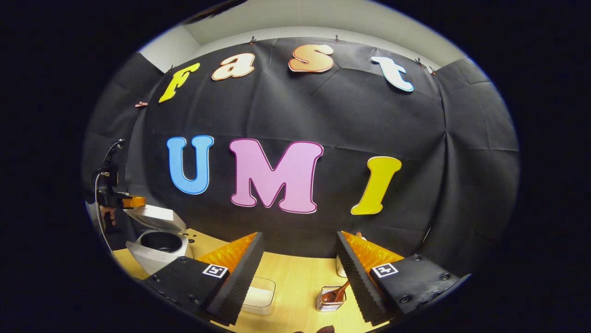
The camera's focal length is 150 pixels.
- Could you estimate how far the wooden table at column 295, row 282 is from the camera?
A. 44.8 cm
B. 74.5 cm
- A
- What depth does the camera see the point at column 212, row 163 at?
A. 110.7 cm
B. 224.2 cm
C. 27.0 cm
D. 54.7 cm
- D
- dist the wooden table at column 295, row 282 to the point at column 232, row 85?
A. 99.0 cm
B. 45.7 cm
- A
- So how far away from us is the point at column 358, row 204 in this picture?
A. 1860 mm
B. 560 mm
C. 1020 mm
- B
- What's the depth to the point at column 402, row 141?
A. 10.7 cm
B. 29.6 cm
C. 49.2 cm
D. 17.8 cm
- C
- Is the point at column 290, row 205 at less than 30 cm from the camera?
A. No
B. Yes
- A
